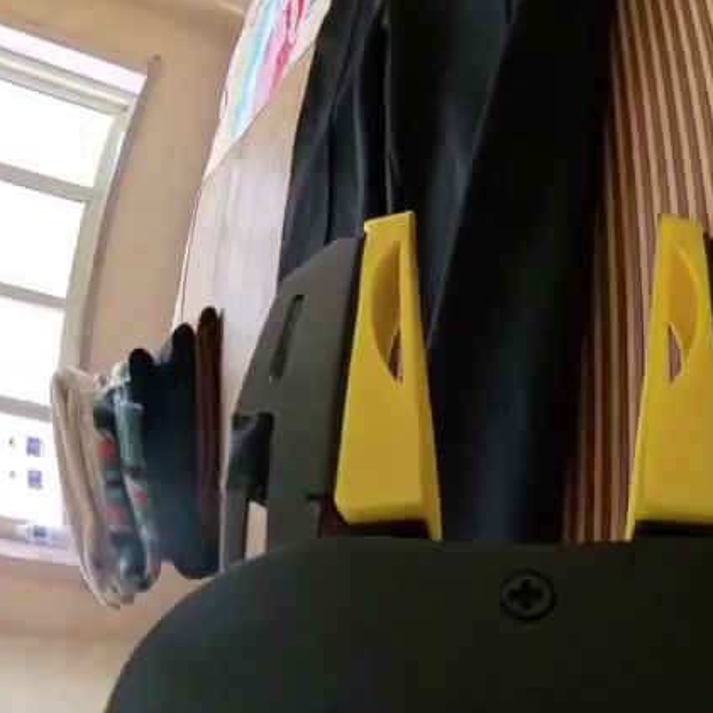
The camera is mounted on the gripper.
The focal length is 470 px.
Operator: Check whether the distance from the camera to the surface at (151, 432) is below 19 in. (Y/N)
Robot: N
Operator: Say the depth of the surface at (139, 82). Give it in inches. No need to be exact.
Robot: 61 in
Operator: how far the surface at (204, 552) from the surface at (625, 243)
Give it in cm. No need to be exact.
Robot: 72 cm
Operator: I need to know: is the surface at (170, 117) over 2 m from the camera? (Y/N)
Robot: N
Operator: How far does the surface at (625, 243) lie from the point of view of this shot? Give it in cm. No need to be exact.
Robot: 14 cm
